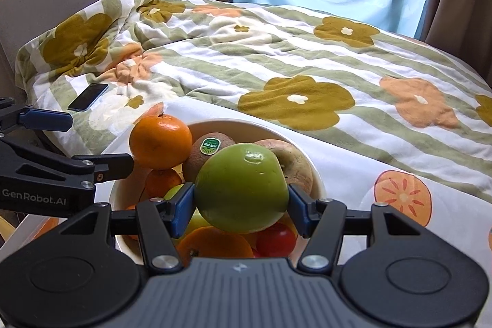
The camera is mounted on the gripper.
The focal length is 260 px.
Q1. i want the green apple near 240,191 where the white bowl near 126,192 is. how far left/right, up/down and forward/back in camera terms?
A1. 11.3 cm left, 3.5 cm down and 11.4 cm forward

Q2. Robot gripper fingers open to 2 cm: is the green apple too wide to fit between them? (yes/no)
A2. Yes

